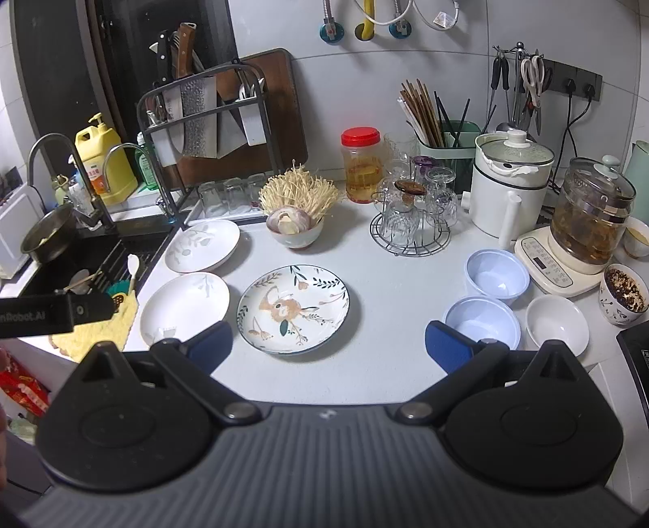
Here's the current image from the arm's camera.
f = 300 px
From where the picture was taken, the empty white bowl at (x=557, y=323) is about 38.0cm away.
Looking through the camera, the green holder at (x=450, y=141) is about 64.0cm away.
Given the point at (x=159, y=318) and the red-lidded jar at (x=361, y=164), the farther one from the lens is the red-lidded jar at (x=361, y=164).
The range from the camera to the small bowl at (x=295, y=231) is 55.6cm.
